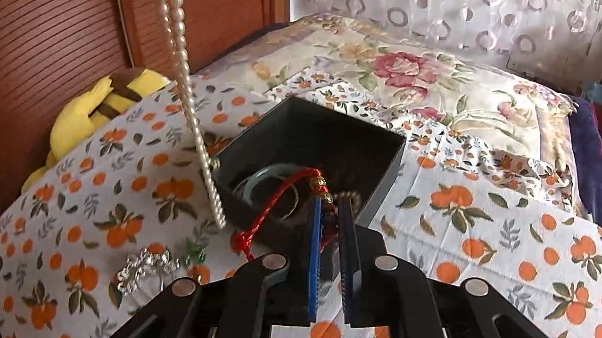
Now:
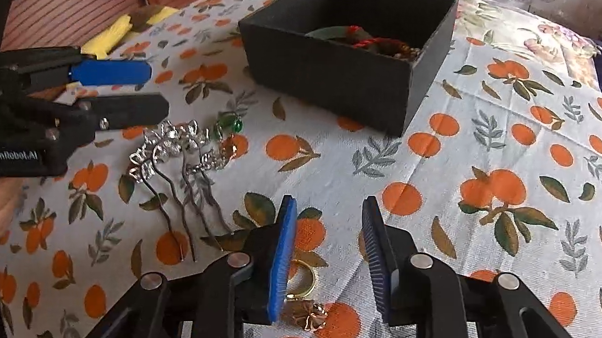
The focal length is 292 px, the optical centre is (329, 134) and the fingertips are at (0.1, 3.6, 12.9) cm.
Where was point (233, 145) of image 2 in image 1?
[198, 275]
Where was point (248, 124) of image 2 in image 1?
[210, 256]
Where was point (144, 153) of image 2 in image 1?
[128, 272]
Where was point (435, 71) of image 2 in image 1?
[377, 207]
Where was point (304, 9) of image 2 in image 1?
[264, 135]
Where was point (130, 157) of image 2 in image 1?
[117, 274]
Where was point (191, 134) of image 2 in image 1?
[164, 262]
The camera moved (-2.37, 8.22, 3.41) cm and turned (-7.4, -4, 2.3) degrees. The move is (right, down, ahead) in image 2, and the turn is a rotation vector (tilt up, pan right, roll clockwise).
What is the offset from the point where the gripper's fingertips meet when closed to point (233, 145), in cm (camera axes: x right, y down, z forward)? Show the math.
Same point in image 1: (198, 275)
Lens distortion: too large to triangulate
Depth ≈ 18.2 cm
Right of the camera ≈ -6.2 cm
Down from the camera ≈ 0.8 cm
From the fingertips = (right, down, depth) - fingertips = (-6.2, 0.8, 18.2) - (0.1, 3.6, 12.9) = (-6.3, -2.8, 5.3) cm
Between the fingers? no
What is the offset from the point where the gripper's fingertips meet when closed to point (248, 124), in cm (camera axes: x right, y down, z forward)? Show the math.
Same point in image 1: (210, 256)
Lens distortion: too large to triangulate
Depth ≈ 19.5 cm
Right of the camera ≈ -5.6 cm
Down from the camera ≈ -0.7 cm
From the fingertips = (right, down, depth) - fingertips = (-5.6, -0.7, 19.5) - (0.1, 3.6, 12.9) = (-5.7, -4.3, 6.6) cm
Between the fingers? no
